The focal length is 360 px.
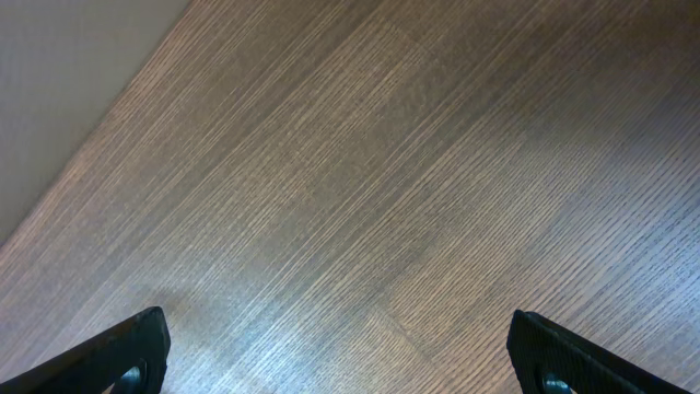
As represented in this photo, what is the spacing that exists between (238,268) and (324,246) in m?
0.073

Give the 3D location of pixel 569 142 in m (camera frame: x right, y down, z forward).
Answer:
(0.160, -0.038, 0.254)

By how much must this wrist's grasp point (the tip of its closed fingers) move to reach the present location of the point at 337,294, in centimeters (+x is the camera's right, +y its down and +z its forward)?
(-0.7, 4.1, 17.8)

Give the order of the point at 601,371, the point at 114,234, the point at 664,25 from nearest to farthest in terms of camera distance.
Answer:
the point at 601,371
the point at 664,25
the point at 114,234

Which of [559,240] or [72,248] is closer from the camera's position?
[559,240]

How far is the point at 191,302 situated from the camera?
0.954 feet

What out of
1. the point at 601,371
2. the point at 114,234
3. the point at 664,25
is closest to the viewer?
the point at 601,371

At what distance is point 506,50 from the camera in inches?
10.44

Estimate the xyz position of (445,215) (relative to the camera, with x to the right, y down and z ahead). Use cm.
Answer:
(7.4, 1.4, 26.4)

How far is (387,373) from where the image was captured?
26.3 centimetres

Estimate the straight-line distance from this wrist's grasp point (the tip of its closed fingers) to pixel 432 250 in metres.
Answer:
0.181

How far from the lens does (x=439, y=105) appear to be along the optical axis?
0.270m

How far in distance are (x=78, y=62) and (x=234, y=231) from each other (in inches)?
6.78

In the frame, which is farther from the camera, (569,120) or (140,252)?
(140,252)

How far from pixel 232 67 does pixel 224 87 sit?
0.059 ft

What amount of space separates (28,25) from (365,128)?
231mm

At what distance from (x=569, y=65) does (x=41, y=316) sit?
1.582 feet

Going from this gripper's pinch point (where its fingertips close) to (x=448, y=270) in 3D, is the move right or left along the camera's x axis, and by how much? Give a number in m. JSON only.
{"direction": "right", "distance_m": 0.075}

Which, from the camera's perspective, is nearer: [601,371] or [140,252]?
[601,371]

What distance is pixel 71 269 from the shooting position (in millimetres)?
310

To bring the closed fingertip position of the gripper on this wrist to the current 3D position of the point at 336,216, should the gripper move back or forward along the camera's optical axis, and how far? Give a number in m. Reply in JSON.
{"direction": "forward", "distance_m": 0.182}

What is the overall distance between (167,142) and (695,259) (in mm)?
403

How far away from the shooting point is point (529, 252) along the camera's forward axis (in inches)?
9.98

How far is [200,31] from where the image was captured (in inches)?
12.04

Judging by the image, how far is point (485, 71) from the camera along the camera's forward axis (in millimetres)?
267

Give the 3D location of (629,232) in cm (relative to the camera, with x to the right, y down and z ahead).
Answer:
(19.6, 2.6, 24.4)

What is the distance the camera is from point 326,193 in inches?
11.00
